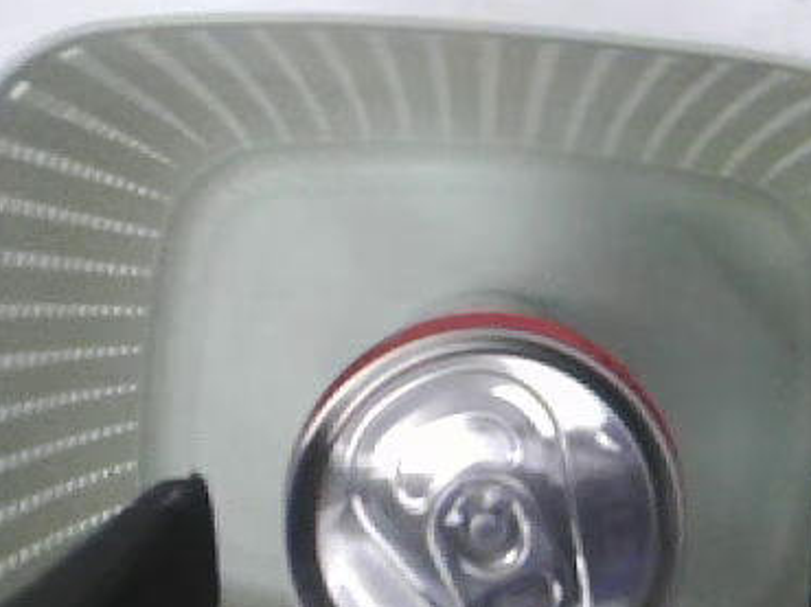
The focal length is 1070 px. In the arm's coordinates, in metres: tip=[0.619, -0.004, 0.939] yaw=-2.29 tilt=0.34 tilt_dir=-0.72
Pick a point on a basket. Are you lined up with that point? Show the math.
Basket: at (209, 207)
Going straight down, the gripper lands at: (504, 386)
Error right in the picture ≈ -0.081 m
Error up in the picture ≈ 0.047 m
Picture right, in the arm's axes = (cos(yaw), sin(yaw)) = (cos(-2.29), sin(-2.29)) = (-0.659, -0.752)
Picture up, in the arm's axes = (-sin(yaw), cos(yaw)) = (0.752, -0.659)
Move = error right × picture right + error up × picture up = -0.081 × (-0.659, -0.752) + 0.047 × (0.752, -0.659) = (0.089, 0.030) m
New position = tip + move = (0.619, -0.004) + (0.089, 0.030) = (0.708, 0.026) m
Distance to move = √(0.089² + 0.030²) = 0.094 m
Lined up (within 0.02 m)? 0.094 ≥ 0.02, so no
